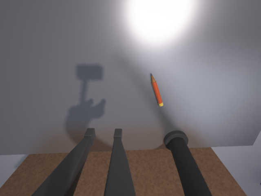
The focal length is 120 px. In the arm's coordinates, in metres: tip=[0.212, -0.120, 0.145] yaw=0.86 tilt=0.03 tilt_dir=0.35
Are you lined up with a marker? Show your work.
Marker: pixel (156, 91)
Where the gripper would land: (118, 79)
Offset right in the picture ≈ 0.118 m
Offset up in the picture ≈ -0.033 m
Picture right, in the arm's axes = (cos(yaw), sin(yaw)) = (cos(0.86), sin(0.86)) = (0.652, 0.758)
Picture up, in the arm's axes = (-sin(yaw), cos(yaw)) = (-0.758, 0.652)
Move = offset right × picture right + offset up × picture up = 0.118 × (0.652, 0.758) + (-0.033) × (-0.758, 0.652) = (0.102, 0.068) m
New position = tip + move = (0.212, -0.120) + (0.102, 0.068) = (0.314, -0.052) m
Distance to move = √(0.102² + 0.068²) = 0.123 m
Lined up (within 0.02 m)? 0.123 ≥ 0.02, so no
